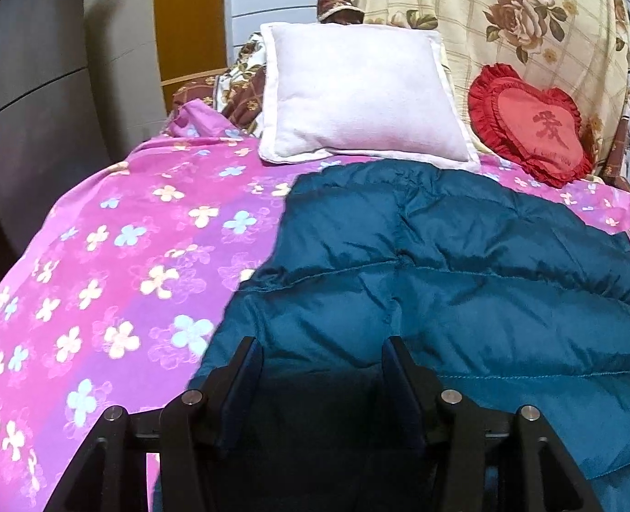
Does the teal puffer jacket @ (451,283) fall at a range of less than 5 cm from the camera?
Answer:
no
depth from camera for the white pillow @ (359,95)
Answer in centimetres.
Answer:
42.9
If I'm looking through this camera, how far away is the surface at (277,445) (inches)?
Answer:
3.5
